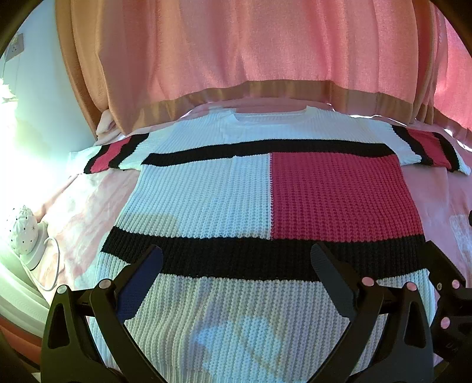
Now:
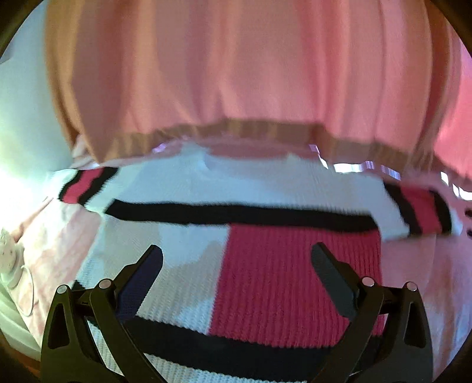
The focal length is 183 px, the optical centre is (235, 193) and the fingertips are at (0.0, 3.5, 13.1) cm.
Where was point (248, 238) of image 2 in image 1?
[288, 160]
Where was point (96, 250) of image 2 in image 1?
[136, 195]
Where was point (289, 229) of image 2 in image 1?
[321, 153]
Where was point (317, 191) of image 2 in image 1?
[337, 128]
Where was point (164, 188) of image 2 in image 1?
[200, 138]
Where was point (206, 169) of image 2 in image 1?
[237, 120]
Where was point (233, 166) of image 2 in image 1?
[260, 117]
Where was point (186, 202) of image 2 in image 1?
[224, 143]
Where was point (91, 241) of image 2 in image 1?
[130, 189]
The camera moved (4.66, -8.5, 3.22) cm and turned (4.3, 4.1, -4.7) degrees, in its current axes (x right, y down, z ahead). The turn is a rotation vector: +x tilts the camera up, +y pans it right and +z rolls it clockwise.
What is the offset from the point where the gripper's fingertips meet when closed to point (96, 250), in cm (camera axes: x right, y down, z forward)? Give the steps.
Same point in image 1: (136, 195)
Lens distortion: too large to triangulate
Estimated depth: about 21.5 cm
Right of the camera: about -22.2 cm
Down from the camera: about 9.1 cm
From the fingertips = (right, down, depth) - fingertips = (-22.2, 9.1, 21.5) - (0.0, 3.5, 13.1) = (-22.2, 5.6, 8.4) cm
Is that point where the fingertips would close? no
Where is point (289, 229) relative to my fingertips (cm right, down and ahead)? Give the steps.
Same point in image 1: (321, 153)
Lens distortion: too large to triangulate
Estimated depth: about 24.9 cm
Right of the camera: about 7.7 cm
Down from the camera: about 5.1 cm
From the fingertips = (right, down, depth) - fingertips = (7.7, 5.1, 24.9) - (0.0, 3.5, 13.1) = (7.7, 1.6, 11.8) cm
Is that point where the fingertips would close? no
